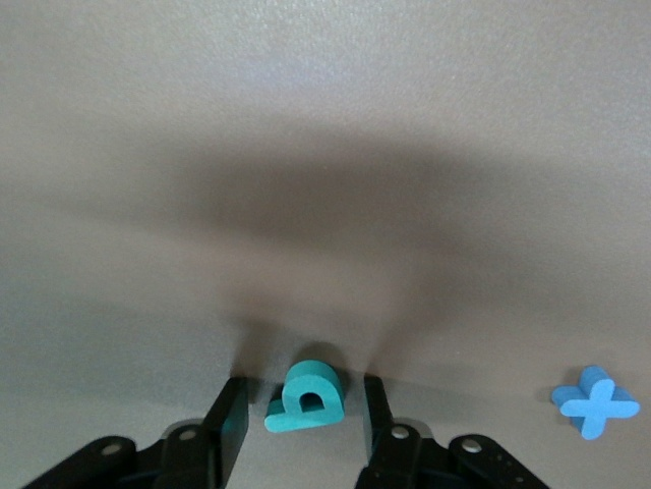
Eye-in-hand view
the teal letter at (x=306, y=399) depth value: 15.2 cm
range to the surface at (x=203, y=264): 13.4 cm
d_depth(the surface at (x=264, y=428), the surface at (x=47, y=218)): 3.3 cm
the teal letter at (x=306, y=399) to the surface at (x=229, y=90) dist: 11.3 cm
